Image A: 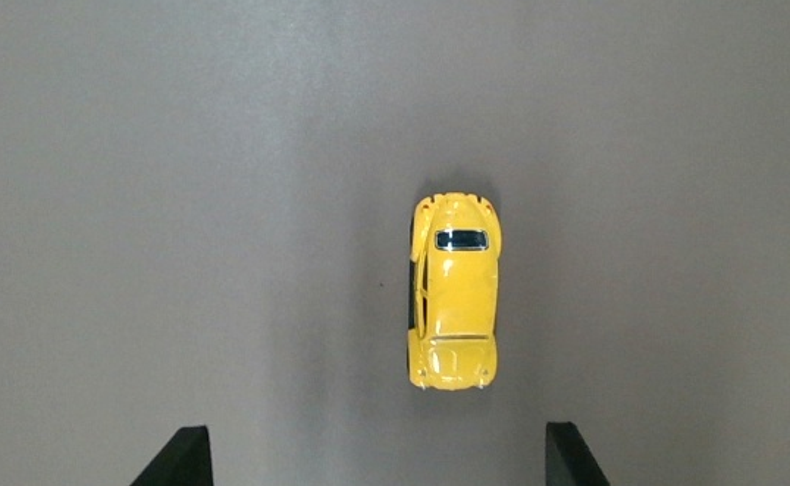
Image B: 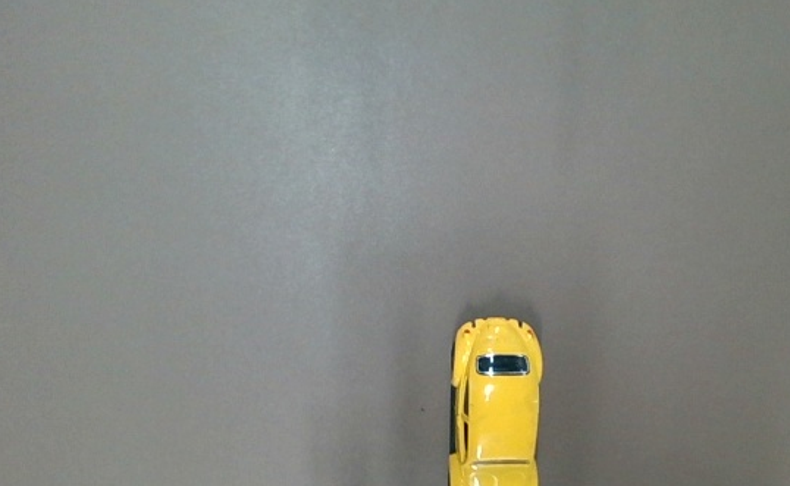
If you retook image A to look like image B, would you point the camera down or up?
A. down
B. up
B
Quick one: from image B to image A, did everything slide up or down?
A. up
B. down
A
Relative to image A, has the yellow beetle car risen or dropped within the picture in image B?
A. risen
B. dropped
B
